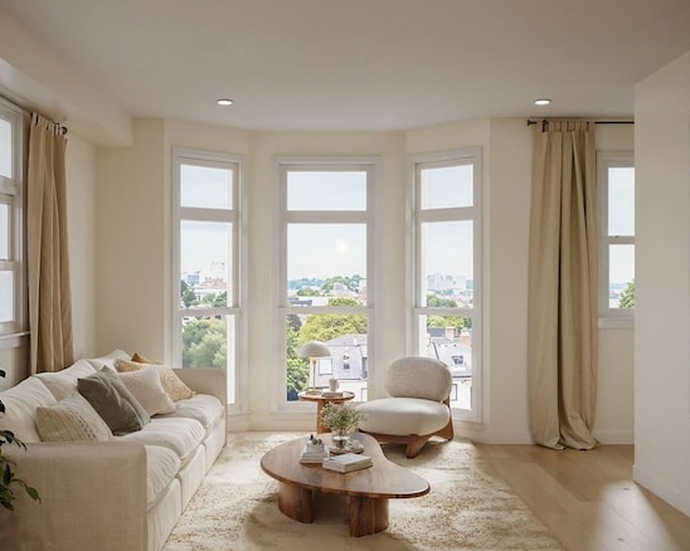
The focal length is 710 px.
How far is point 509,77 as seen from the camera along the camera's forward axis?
16.0 ft

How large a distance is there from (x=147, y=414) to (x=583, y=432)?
11.6 feet

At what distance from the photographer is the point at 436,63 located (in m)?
4.54

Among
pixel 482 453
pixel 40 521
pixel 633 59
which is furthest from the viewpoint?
pixel 482 453

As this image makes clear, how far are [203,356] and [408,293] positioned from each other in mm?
1953

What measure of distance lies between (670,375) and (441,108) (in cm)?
268

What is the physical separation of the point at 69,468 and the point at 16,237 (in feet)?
6.99

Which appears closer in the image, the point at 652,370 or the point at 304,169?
the point at 652,370

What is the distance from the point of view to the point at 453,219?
6.39m

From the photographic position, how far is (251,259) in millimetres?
6575

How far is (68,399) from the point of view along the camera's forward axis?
12.5 ft

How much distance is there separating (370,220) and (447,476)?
260cm

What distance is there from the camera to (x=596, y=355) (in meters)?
6.03

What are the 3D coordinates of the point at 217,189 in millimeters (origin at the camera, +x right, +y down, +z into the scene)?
(-1166, -786, 6441)

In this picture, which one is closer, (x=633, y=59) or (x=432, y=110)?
(x=633, y=59)

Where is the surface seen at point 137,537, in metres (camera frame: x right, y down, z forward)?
(-0.92, 1.16, 3.09)

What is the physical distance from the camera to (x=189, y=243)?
20.5 ft

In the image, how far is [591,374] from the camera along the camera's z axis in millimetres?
5997

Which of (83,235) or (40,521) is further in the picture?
(83,235)

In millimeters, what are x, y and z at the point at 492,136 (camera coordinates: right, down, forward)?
(1262, -1187, 6111)

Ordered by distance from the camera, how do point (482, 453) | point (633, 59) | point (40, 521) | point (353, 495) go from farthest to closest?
point (482, 453) → point (633, 59) → point (353, 495) → point (40, 521)

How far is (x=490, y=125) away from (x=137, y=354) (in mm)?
3553

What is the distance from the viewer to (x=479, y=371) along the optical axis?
6190 millimetres
